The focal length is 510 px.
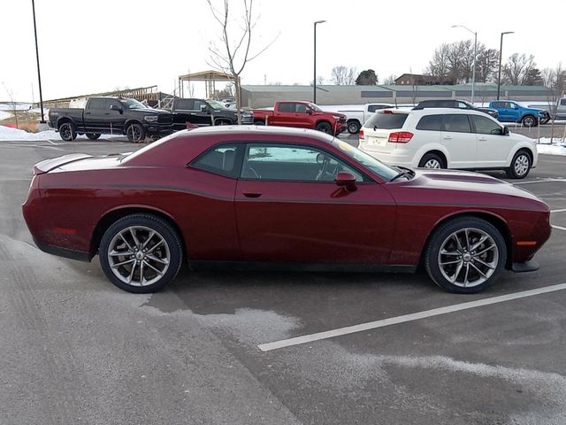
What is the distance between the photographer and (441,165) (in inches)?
440

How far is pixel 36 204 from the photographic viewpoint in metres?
4.78

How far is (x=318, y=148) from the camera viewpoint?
4762 mm

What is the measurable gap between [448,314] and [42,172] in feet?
13.1

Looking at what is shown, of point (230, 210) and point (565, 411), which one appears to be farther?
point (230, 210)

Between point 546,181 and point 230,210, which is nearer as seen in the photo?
point 230,210

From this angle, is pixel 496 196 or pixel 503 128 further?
pixel 503 128

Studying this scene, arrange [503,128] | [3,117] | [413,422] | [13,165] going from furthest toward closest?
1. [3,117]
2. [13,165]
3. [503,128]
4. [413,422]

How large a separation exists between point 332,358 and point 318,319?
2.15ft

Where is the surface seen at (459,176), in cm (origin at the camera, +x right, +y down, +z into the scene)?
(188, -38, 543)

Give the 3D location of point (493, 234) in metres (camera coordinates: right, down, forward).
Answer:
(1.95, 0.20, 4.71)

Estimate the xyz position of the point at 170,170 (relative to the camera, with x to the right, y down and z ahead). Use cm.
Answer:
(-104, -39, 471)

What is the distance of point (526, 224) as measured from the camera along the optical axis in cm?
476

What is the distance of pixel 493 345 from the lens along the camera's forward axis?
12.4 ft

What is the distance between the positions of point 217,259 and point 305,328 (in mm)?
1193

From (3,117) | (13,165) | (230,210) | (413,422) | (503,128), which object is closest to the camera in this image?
(413,422)

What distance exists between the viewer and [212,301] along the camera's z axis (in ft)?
15.0

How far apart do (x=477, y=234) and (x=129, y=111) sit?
61.7ft

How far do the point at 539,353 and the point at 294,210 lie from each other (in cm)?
223

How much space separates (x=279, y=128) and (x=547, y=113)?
36.2m

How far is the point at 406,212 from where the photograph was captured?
15.2 feet

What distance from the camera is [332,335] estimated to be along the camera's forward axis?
3934 mm

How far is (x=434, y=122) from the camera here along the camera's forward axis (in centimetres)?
1107
